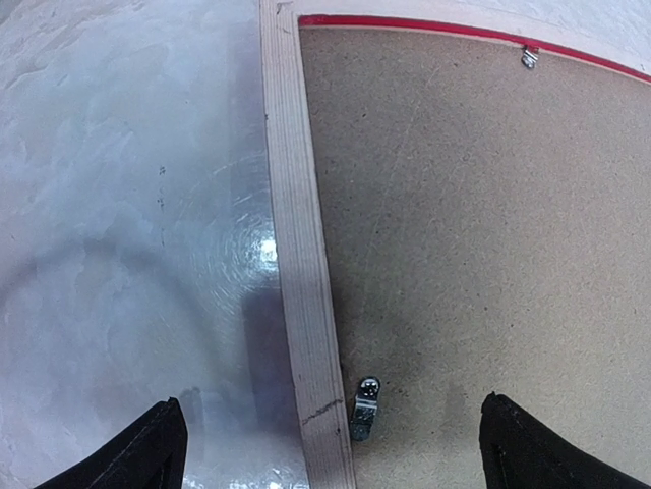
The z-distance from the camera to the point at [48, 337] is 112 millimeters.
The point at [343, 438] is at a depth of 106 millimeters.
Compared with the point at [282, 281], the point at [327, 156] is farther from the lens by 22 millimeters.
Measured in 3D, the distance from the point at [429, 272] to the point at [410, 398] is 50 millimeters.
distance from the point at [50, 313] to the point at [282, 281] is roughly 99 millimeters
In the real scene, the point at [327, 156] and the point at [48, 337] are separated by 135 millimeters, point to point.
